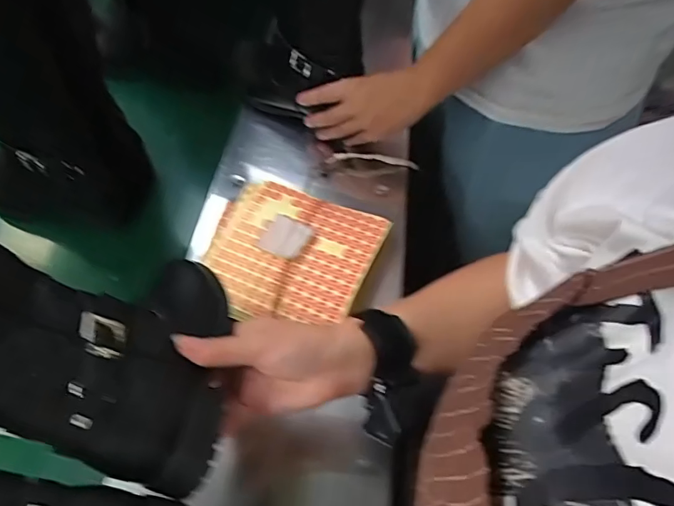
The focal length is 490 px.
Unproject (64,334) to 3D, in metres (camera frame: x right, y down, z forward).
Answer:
(-0.160, 0.048, 0.272)

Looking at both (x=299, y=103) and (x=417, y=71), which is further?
(x=299, y=103)

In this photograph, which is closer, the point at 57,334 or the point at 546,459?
the point at 546,459

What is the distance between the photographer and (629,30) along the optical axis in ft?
1.750

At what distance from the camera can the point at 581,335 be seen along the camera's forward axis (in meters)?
0.248

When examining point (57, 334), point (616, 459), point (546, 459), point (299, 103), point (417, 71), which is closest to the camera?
point (616, 459)

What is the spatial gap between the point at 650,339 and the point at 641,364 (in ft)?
0.059

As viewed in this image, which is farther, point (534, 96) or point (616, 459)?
point (534, 96)

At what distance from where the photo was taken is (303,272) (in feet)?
1.658

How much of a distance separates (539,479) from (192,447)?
19.3 centimetres

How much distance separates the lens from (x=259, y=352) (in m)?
0.338

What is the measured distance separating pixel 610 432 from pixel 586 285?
79 millimetres

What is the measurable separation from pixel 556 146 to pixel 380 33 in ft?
1.910

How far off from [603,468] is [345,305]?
29.0 cm

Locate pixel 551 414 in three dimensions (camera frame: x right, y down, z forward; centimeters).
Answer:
(10.4, 7.9, 24.8)

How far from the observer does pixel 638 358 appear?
0.227 m

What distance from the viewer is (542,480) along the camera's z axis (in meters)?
0.235

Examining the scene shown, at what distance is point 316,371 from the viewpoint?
34.9 centimetres

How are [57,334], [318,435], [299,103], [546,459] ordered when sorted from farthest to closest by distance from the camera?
[299,103] > [318,435] > [57,334] > [546,459]

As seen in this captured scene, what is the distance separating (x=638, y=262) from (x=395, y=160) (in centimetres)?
41.2

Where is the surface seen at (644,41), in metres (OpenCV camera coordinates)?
(0.327, -0.227, 0.552)

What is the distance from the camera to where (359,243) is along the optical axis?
1.738ft

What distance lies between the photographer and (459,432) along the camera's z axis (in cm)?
26.4
